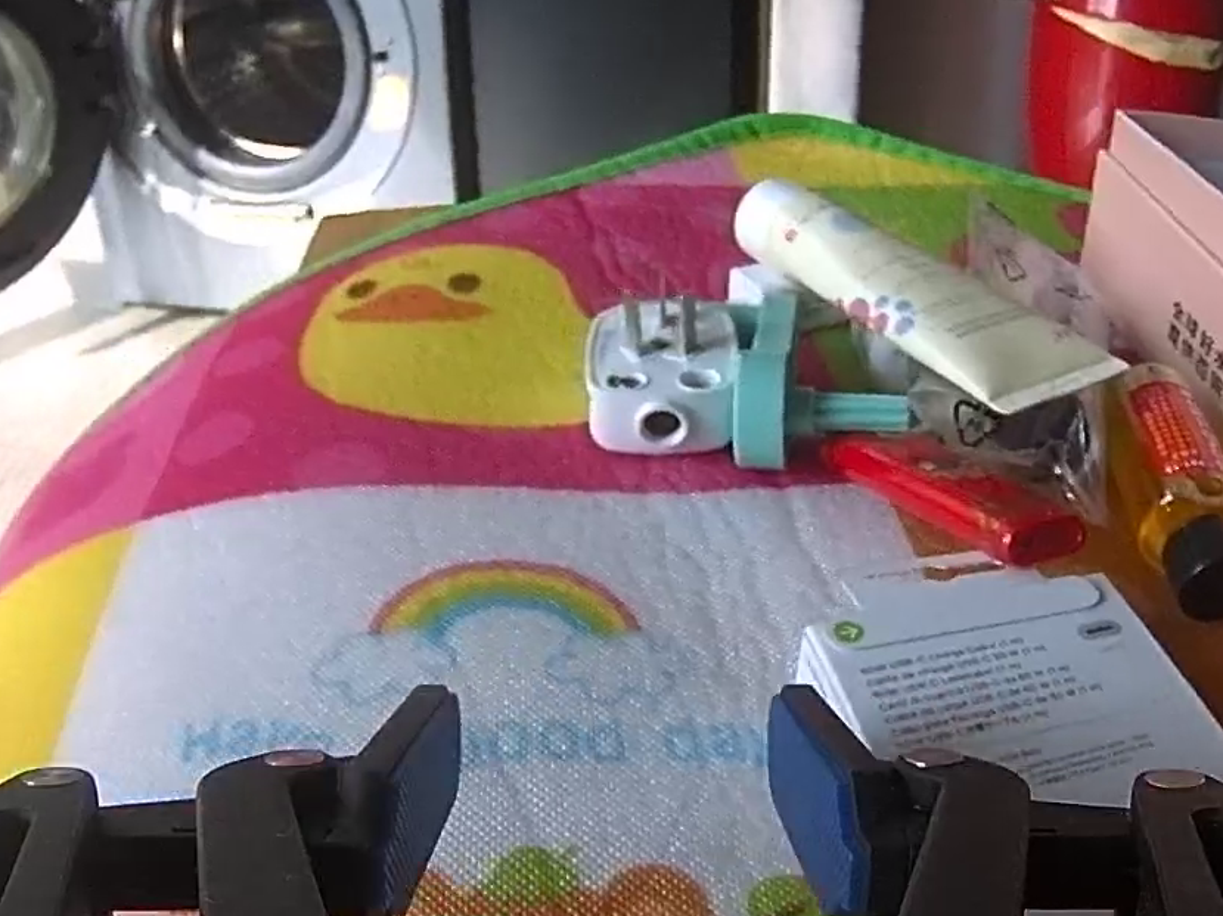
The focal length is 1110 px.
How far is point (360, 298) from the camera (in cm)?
36.1
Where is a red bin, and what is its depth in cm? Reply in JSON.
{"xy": [1133, 46], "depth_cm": 105.7}
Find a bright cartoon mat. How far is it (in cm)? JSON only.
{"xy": [461, 590], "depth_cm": 23.9}
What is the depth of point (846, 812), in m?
0.107
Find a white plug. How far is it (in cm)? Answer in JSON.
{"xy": [663, 390], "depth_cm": 27.8}
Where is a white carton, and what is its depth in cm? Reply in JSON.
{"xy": [1021, 695], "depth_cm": 17.4}
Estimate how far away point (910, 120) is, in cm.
139.2
